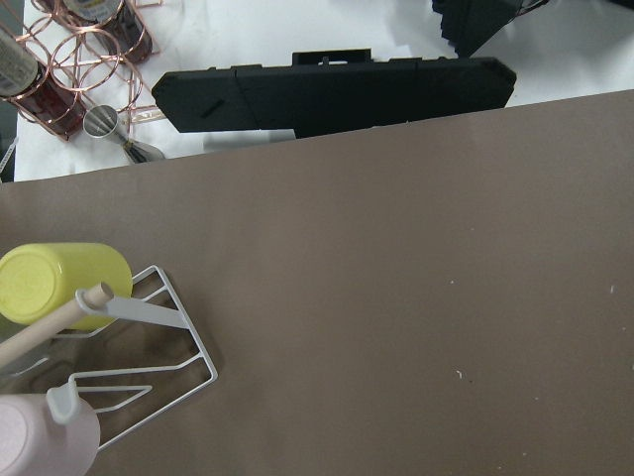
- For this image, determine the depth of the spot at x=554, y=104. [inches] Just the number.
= 19.0
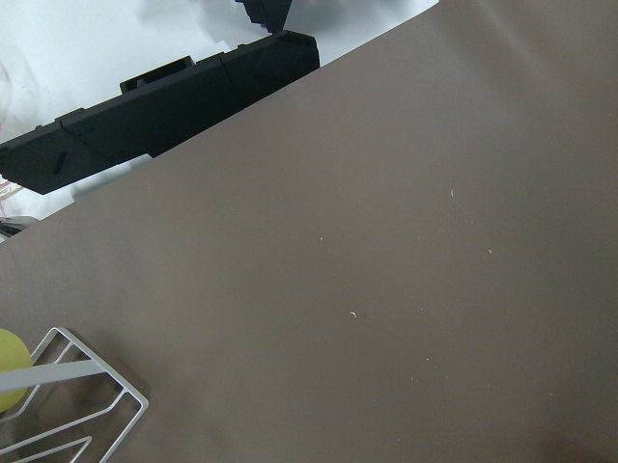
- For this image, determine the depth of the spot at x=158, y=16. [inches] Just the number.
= 26.2
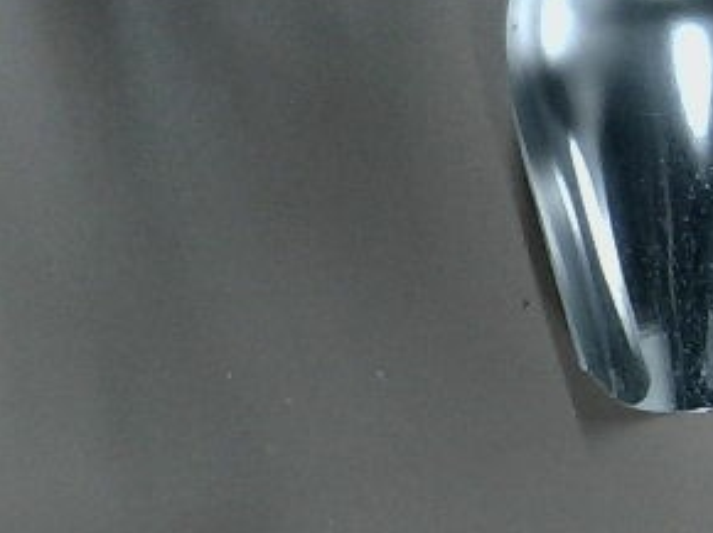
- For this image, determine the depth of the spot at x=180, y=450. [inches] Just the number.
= 12.6
